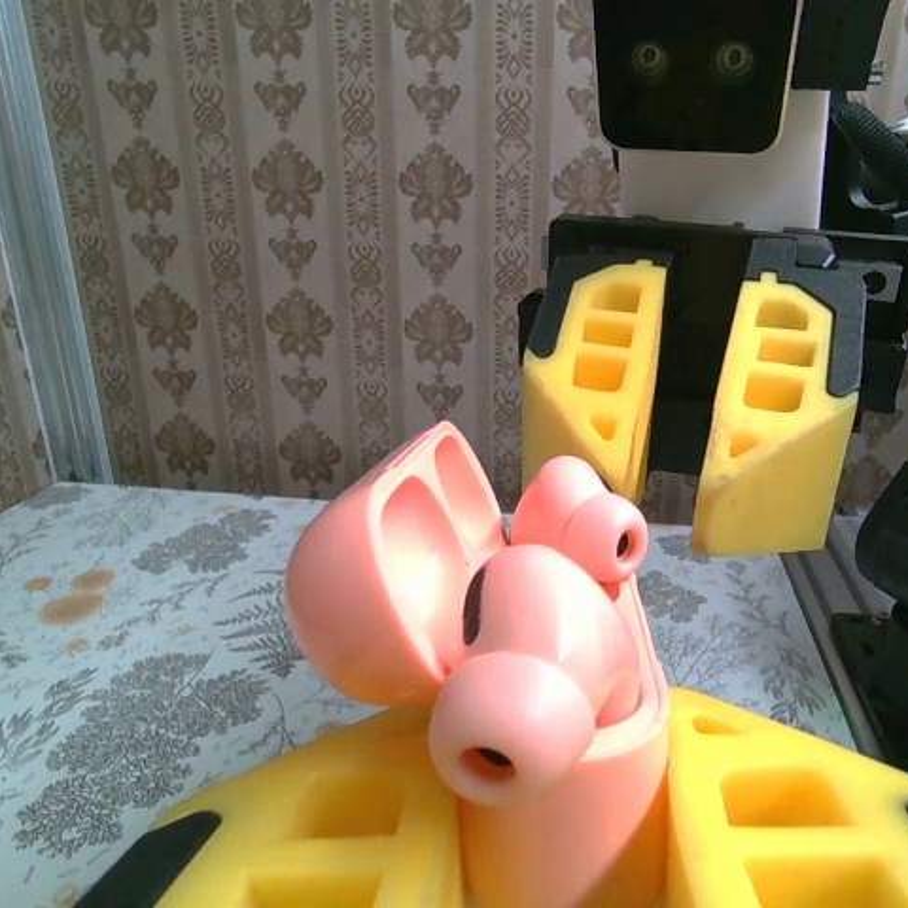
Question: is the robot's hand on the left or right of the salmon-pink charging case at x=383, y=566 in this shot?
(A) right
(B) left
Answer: (A) right

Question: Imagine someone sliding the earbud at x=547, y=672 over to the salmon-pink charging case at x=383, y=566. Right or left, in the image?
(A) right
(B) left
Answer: (B) left

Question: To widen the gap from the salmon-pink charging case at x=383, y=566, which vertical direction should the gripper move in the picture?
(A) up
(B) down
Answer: (B) down

